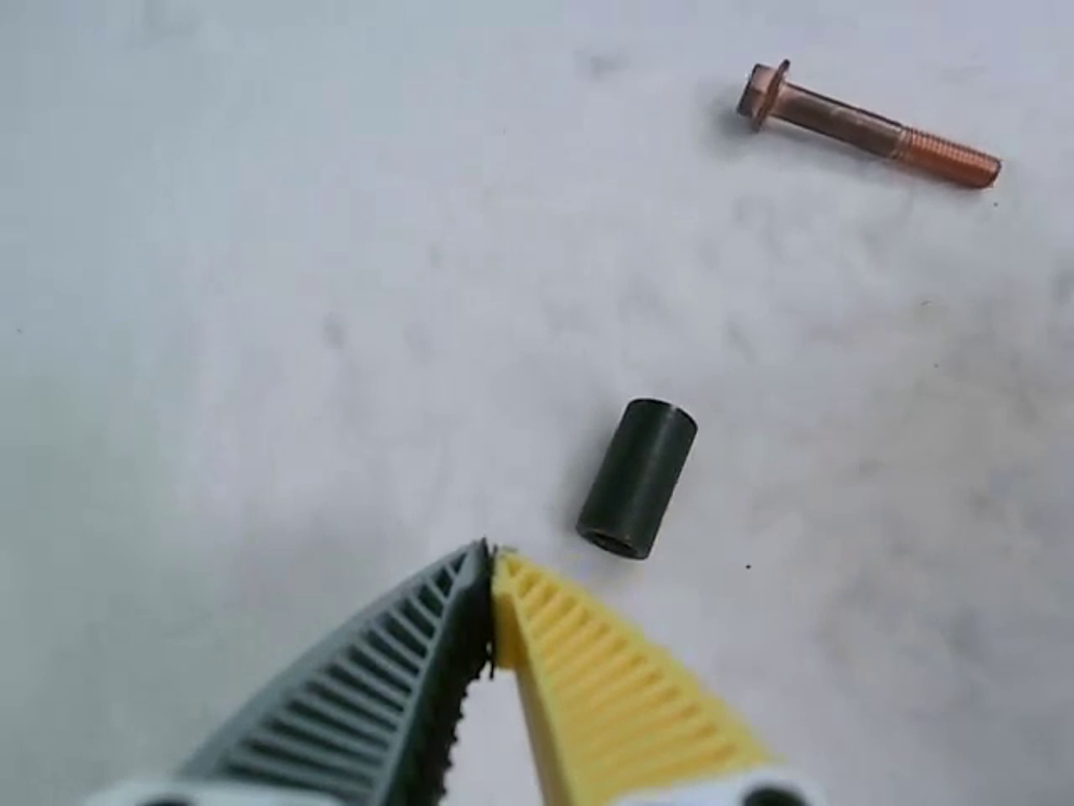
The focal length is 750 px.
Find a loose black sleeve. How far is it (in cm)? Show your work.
Pixel: (638, 477)
Opposite edges: (607, 552), (666, 401)
Span in the image = √((666 - 607)² + (552 - 401)²) = 162 px
True span ≈ 3.5 cm
Distance = focal length · true span / span in the image = 750 · 3.5 / 162 = 16.2 cm
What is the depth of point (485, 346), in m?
0.189
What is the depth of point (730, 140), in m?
0.210
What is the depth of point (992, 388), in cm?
18.0
